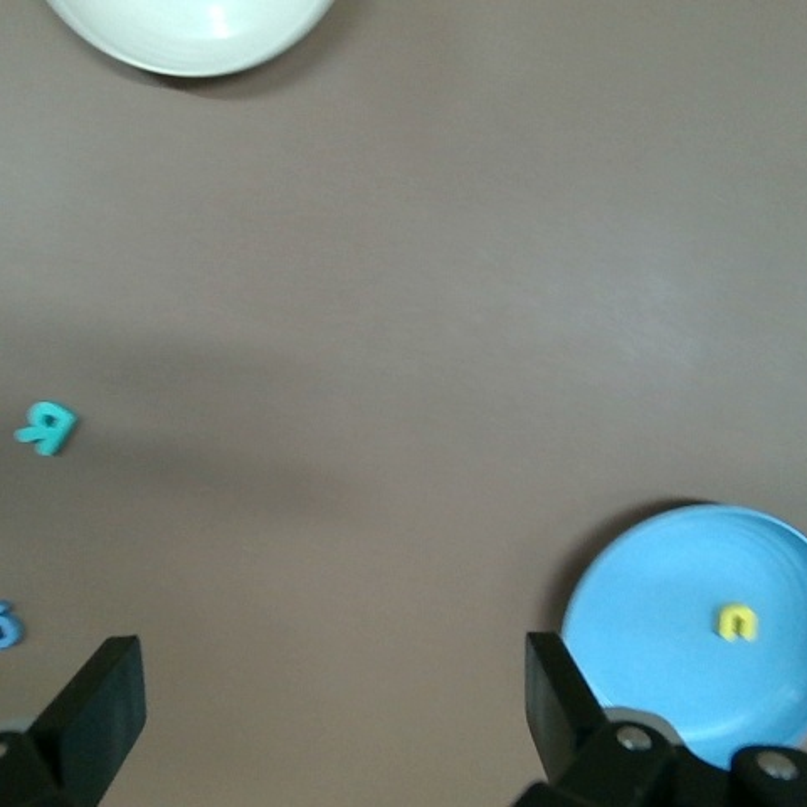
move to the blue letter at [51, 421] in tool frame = 20.8 centimeters left, 1.7 centimeters up and 28.1 centimeters forward
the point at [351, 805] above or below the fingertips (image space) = below
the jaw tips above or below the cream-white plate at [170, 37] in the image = below
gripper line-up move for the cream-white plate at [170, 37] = 11.7 centimeters left and 26.1 centimeters up
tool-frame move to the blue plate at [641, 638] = 19.9 centimeters right, 13.7 centimeters down and 27.7 centimeters forward
